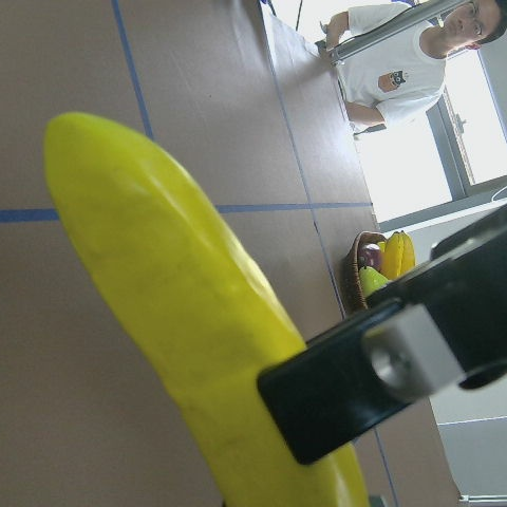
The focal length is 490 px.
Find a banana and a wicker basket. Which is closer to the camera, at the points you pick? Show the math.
Banana: pixel (210, 324), depth: about 11.4 cm
Wicker basket: pixel (353, 298), depth: about 91.9 cm
Compare the depths: 11.4 < 91.9
Closer: banana
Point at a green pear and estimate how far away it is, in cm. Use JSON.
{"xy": [370, 275], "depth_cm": 89.2}
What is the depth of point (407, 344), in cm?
9.2
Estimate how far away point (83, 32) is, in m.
0.50
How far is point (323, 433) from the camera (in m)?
0.10
